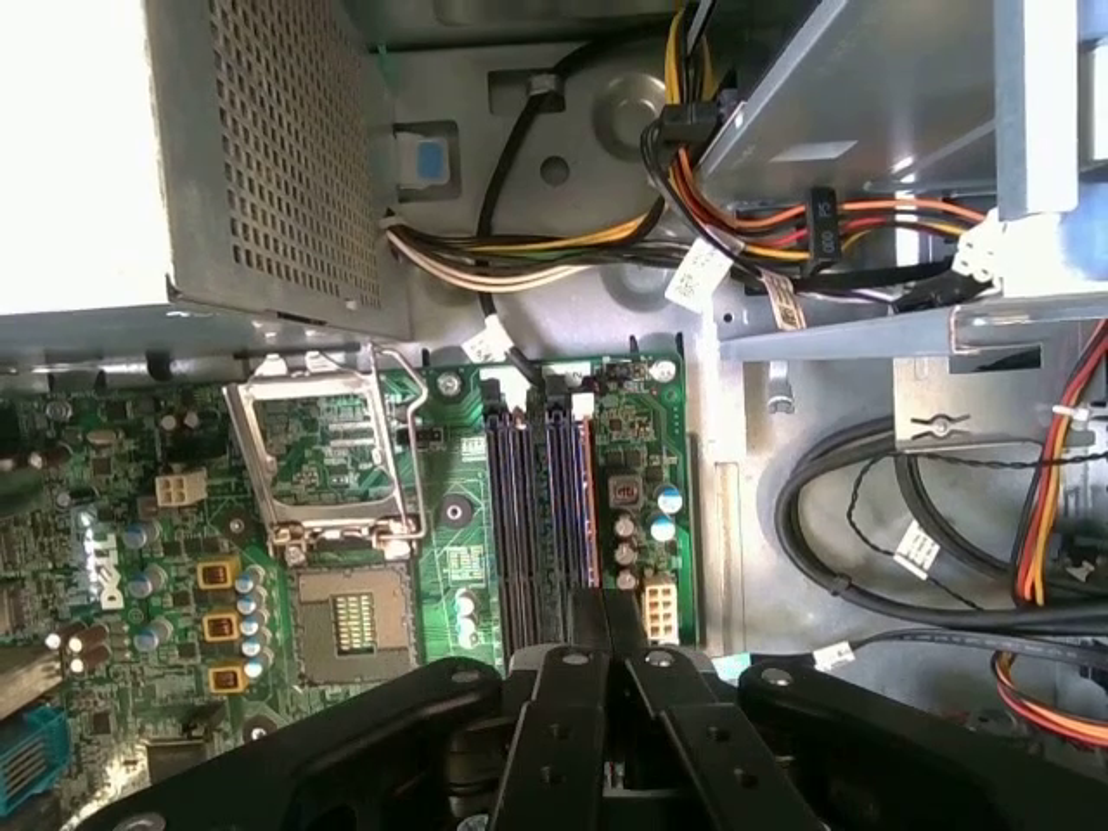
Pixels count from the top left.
I need the 3D location of the processor socket in the camera's coordinate frame (x right, y down, z forward). What is it in cm? -> (-6.8, 6.5, 23.5)
If the camera's axes are x right, y down, z forward, what are the coordinates of the ram relative to the camera, in cm? -> (1.0, 2.3, 20.1)
Please provide the camera-relative position of the power supply as an (x, y, z) triple in cm, using the convention x right, y down, z forward. -> (-5.2, -4.9, 12.5)
